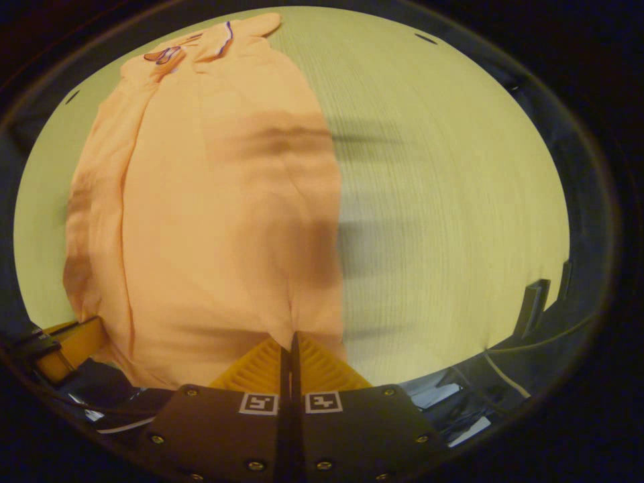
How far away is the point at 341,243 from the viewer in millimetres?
135

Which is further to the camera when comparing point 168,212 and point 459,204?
point 459,204

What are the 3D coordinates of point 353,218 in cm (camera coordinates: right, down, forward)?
(2.0, -1.7, 13.6)

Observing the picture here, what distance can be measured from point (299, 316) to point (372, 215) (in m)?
0.088

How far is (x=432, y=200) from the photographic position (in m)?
0.143

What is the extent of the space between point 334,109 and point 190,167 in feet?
0.389

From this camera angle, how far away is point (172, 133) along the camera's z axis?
117 mm

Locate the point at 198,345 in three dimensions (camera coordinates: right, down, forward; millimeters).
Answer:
(-85, 85, 118)

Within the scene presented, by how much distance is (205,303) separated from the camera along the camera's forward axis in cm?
12.0

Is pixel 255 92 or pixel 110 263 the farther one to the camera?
pixel 255 92

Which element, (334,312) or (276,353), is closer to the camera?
(276,353)

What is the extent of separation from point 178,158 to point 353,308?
0.558 feet

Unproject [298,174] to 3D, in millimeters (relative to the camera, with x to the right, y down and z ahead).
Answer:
(-14, -48, 130)

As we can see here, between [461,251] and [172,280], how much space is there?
0.214 metres

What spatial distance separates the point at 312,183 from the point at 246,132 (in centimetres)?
6.4

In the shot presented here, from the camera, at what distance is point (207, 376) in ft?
0.386

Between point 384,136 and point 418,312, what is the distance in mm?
149

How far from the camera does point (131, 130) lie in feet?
0.350

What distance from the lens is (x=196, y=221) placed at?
0.391 feet

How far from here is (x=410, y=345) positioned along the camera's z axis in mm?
140

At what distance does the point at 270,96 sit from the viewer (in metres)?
0.129
